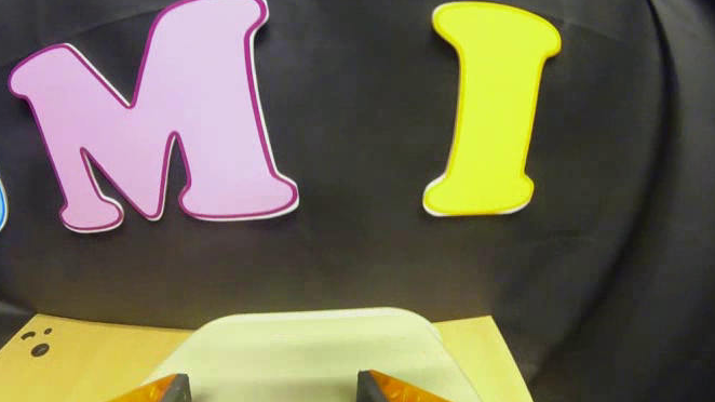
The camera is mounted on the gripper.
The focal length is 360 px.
Depth reading at point (310, 309)? -> 53.2 centimeters
Distance of point (108, 386) from camera < 24 centimeters? -> no
Say the depth of point (301, 254). -> 45.4 centimeters
Need depth of point (51, 283) from the camera. -> 45.6 centimeters
Need depth of point (427, 275) from the camera. -> 50.2 centimeters
As seen in the photo, which lies farther from the camera: point (494, 331) or point (52, 188)? -> point (494, 331)
